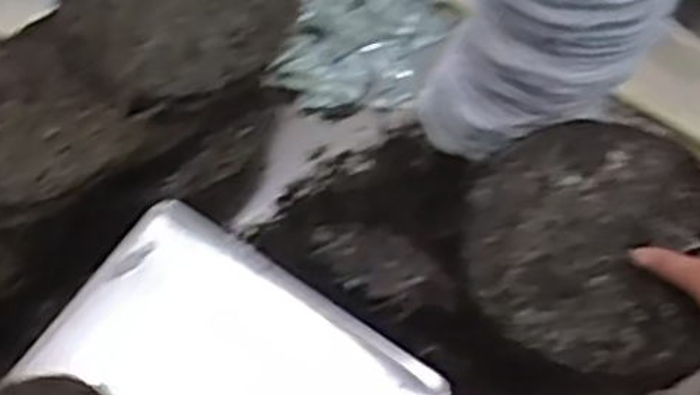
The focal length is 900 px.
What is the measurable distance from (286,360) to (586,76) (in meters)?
0.325

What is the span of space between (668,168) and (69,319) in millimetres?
459

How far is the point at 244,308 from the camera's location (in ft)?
1.948

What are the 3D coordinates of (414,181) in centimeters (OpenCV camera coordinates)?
(5.6, -1.4, 81.8)

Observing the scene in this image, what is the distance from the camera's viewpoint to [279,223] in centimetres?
79.3

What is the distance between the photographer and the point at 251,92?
76.8 cm

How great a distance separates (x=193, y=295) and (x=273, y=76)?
1.000ft

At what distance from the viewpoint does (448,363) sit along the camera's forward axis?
746mm

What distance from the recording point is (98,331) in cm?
55.3

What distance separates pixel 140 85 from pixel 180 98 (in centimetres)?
4.0

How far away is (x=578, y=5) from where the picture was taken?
651 millimetres

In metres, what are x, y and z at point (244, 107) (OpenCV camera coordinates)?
(-0.091, -0.077, 0.766)

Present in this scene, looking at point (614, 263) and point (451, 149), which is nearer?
point (614, 263)

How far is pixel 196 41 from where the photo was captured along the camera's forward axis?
2.417 ft

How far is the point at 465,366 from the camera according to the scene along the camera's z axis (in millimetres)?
737

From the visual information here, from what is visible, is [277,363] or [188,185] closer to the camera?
[277,363]

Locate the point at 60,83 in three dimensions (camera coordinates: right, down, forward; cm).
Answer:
(-24.1, -9.5, 72.7)

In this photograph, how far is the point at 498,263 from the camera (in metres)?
0.702

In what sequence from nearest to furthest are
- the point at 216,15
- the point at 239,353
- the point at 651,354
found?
the point at 239,353 < the point at 651,354 < the point at 216,15

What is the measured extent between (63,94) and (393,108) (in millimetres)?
304

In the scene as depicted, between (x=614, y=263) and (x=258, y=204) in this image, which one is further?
(x=258, y=204)

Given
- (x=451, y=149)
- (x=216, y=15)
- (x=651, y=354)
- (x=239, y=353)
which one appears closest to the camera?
(x=239, y=353)

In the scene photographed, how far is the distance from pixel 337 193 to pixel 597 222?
216mm
